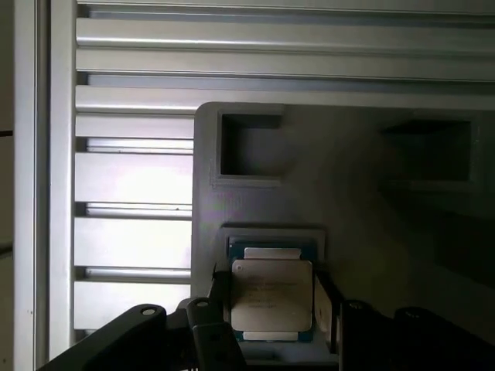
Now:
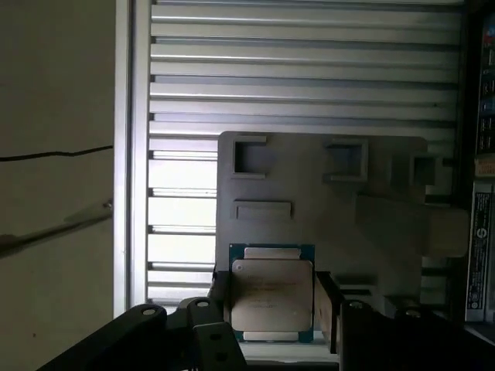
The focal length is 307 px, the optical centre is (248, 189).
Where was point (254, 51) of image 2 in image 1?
out of view
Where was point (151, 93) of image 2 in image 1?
[80, 37]
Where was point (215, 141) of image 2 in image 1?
[190, 121]
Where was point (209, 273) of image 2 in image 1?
hidden
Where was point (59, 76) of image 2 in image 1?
hidden
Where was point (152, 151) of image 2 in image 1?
[85, 139]
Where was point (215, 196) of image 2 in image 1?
[190, 216]
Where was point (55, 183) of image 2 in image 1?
hidden
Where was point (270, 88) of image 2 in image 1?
[286, 30]
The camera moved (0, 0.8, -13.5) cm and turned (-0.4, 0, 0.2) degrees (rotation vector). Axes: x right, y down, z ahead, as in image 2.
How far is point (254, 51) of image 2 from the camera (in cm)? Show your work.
In image 1: out of view, so can't triangulate
Depth by eye ≈ 31.5 cm
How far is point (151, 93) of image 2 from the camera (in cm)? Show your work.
In image 1: (80, 37)
Lens distortion: small
With the camera's turn undone = (80, 37) rotated by (0.4, 0, -0.2) degrees = (79, 35)
Shift in x = 79 - 151 = -72 px
Pixels from centre = 79 - 248 = -169 px
Depth = (focal length · move right - pixels from centre · move ahead) / shift = (307 · 0 - (-169) · (-13.5)) / (-72) = (0 - 2281.5) / (-72) = -2281.5 / (-72) = 31.7 cm
